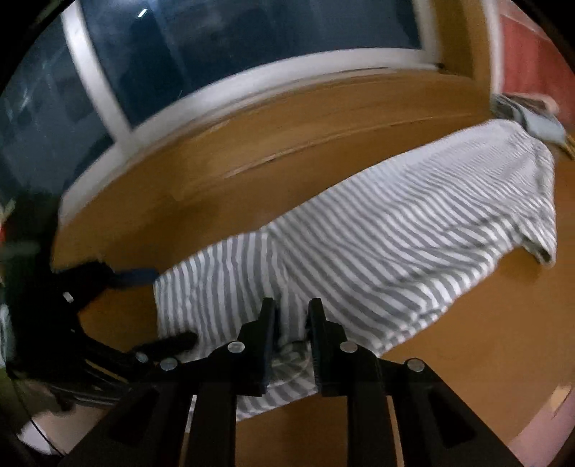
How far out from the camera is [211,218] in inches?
10.80

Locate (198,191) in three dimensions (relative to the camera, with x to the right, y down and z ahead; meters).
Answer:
(-0.136, -0.079, 0.310)

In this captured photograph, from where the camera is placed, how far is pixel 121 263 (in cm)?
28.3

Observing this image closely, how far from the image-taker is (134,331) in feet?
0.719

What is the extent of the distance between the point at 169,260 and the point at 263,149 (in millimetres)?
200

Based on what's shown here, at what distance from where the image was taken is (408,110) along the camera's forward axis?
0.971ft

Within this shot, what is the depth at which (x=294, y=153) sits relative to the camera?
0.306 metres

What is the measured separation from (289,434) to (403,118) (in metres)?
0.468

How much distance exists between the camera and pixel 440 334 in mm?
160

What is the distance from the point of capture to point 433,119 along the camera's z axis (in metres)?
0.299

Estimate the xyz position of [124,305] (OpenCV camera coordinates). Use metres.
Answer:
(-0.233, 0.088, 0.244)

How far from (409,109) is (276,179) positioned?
0.276m

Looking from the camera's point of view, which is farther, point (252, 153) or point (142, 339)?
point (252, 153)

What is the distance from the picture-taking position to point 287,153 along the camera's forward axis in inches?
12.17

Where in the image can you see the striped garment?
[395,230]

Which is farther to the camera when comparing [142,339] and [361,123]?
[361,123]

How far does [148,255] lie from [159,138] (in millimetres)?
230
